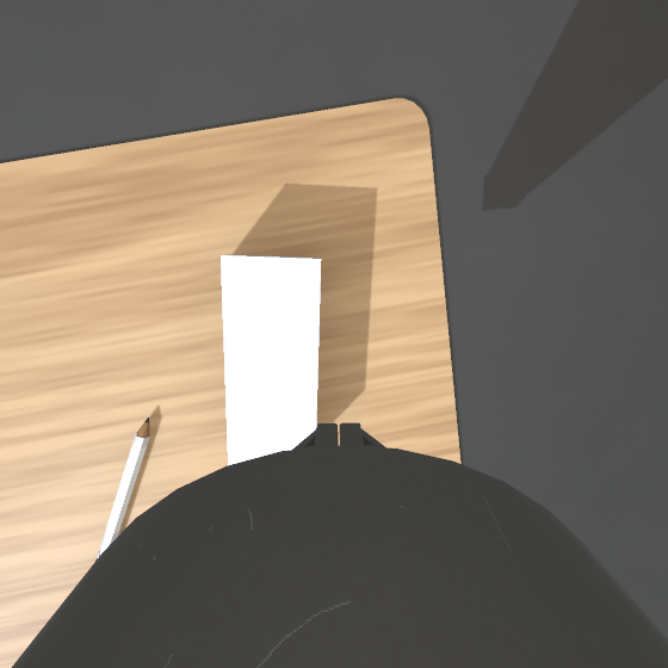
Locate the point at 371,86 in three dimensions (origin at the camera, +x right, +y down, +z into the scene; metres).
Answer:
(0.017, -0.110, 0.156)

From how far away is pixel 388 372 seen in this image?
186 millimetres

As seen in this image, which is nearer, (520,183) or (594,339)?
(520,183)

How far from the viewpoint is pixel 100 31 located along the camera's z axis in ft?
0.473

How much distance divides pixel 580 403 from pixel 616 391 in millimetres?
21

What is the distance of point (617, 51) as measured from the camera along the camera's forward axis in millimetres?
160

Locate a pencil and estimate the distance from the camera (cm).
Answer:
(125, 486), 18.3 cm

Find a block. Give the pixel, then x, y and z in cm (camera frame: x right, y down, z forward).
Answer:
(270, 352), at (-2.8, 0.8, 15.6)

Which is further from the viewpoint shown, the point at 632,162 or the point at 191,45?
the point at 632,162

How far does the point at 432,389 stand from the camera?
190mm

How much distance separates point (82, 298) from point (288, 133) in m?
0.123

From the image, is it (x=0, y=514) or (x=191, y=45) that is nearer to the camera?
(x=191, y=45)

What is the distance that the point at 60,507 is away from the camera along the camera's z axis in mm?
191

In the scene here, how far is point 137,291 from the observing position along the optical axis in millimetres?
167

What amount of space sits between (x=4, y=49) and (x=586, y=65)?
0.823ft

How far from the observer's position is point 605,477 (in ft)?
0.699

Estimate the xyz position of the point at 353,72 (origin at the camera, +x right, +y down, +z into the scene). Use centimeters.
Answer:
(0.9, -11.5, 15.4)

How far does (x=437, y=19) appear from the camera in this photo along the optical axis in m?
0.152

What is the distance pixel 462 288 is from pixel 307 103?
0.372 ft
